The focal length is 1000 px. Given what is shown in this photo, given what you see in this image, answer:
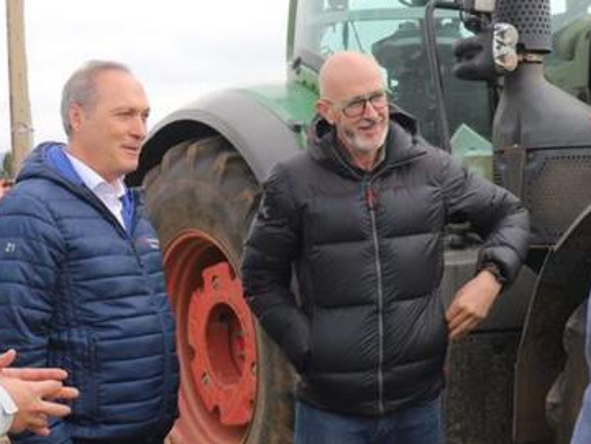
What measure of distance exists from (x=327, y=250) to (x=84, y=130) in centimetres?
72

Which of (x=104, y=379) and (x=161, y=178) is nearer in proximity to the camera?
(x=104, y=379)

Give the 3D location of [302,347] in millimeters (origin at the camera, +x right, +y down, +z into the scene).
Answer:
(20, 344, 2743)

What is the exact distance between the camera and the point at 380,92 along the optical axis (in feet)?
8.99

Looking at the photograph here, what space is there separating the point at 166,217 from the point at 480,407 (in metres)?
1.76

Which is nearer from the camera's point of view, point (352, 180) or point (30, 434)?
point (30, 434)

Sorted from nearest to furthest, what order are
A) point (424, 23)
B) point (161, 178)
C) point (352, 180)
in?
point (352, 180) → point (424, 23) → point (161, 178)

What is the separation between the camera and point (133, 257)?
2.57m

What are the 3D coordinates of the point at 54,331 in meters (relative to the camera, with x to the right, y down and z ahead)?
(-0.59, 0.27, 2.47)

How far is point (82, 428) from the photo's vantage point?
245cm

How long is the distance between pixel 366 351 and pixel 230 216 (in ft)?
4.51

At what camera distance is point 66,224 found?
2466mm

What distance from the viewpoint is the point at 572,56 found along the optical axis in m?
3.57

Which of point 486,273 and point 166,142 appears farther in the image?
point 166,142

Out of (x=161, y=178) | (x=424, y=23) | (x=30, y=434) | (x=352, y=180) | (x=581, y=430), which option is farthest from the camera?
(x=161, y=178)

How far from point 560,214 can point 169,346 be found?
53.9 inches

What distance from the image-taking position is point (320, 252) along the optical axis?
2.74 m

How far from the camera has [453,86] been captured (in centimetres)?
374

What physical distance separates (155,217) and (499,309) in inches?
70.0

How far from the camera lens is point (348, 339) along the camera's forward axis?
8.88 ft

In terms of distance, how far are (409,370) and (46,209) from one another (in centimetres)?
105

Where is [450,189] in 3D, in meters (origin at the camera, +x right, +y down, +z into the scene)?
(0.45, -0.09, 2.88)

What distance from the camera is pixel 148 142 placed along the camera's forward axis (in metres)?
4.63
